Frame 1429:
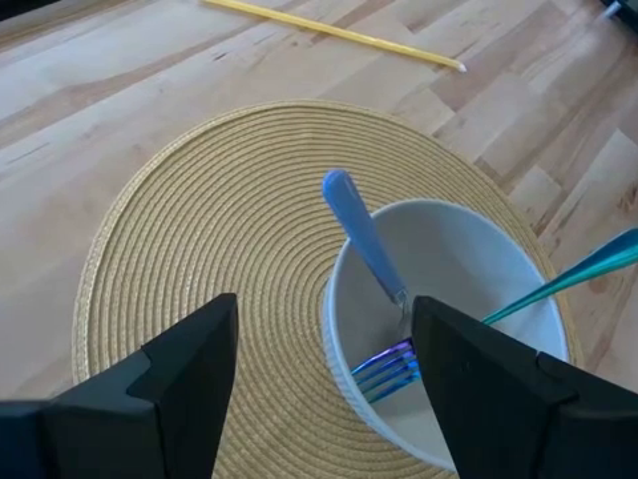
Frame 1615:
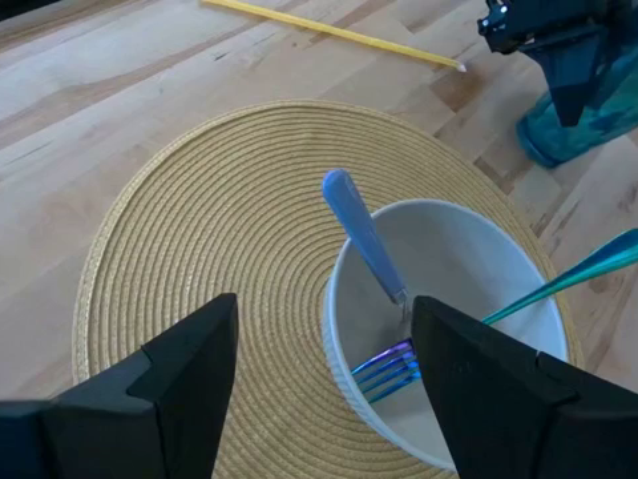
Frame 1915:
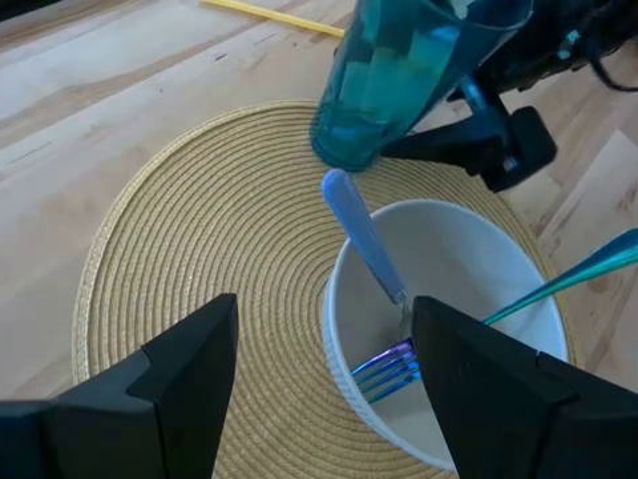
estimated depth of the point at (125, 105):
34.4 cm
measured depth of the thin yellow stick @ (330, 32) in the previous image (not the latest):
46.2 cm
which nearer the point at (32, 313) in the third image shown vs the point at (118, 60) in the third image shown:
the point at (32, 313) in the third image shown
